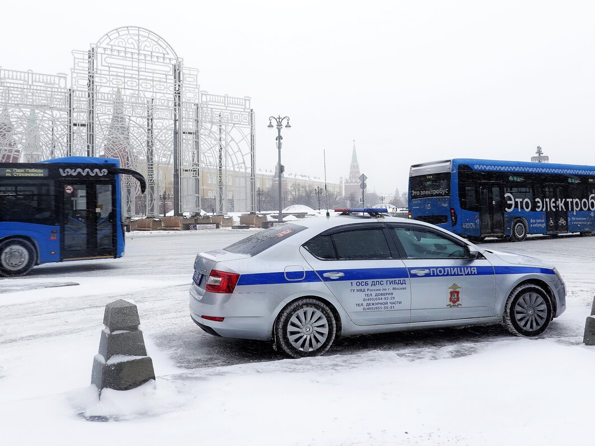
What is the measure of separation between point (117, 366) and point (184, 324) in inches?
119

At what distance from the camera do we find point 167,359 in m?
5.20

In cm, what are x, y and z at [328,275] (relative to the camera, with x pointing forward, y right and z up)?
(513, 32, -54)

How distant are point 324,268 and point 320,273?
7cm

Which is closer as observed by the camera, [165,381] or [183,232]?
[165,381]

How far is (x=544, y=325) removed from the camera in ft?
19.6

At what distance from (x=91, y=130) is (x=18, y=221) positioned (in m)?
19.5

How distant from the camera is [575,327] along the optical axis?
6.36 meters

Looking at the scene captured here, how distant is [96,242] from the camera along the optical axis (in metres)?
12.6

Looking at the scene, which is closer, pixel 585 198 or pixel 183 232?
pixel 585 198

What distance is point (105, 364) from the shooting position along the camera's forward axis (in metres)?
3.74

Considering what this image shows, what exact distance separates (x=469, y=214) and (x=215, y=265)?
15182 mm

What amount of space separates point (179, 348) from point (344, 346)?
189 cm

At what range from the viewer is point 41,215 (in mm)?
11919

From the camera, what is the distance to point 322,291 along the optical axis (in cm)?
507

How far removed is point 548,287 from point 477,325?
38.2 inches

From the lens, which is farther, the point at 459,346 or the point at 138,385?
the point at 459,346

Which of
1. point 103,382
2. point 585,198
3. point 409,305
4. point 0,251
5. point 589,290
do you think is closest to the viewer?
point 103,382

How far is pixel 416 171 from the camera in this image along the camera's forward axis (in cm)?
1974

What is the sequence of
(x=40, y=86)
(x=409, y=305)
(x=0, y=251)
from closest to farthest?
(x=409, y=305)
(x=0, y=251)
(x=40, y=86)

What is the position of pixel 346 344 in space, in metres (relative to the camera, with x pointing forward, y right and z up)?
(5.71, 0.56, -1.41)

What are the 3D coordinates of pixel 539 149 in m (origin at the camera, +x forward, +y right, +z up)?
(63.66, 31.05, 9.48)

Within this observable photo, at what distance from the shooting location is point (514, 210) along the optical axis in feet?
64.5
